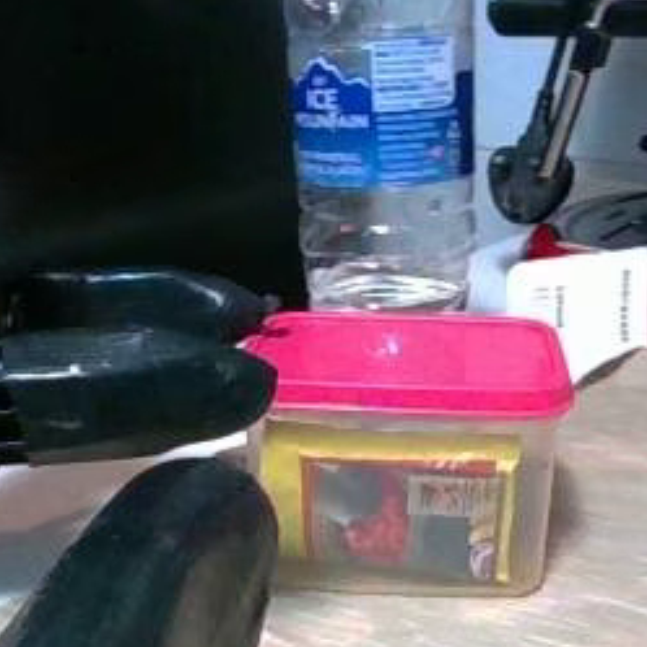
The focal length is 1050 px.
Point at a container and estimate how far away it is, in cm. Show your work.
Position in the image: (406, 432)
Opposite edges: (251, 450), (555, 457)
Size in the image = √((555 - 251)² + (457 - 450)²) = 304 px
Physical size ≈ 8.2 cm
Distance = focal length · physical size / size in the image = 1050 · 8.2 / 304 = 28.3 cm
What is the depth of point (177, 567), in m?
0.08
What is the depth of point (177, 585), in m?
0.07
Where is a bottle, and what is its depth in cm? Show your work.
Position in the image: (378, 3)
Opposite edges: (290, 59), (472, 57)
Size in the image = √((472 - 290)² + (59 - 57)²) = 182 px
Physical size ≈ 6.1 cm
Distance = focal length · physical size / size in the image = 1050 · 6.1 / 182 = 35.2 cm
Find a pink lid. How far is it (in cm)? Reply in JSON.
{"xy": [398, 365], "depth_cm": 29.1}
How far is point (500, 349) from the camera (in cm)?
30.4
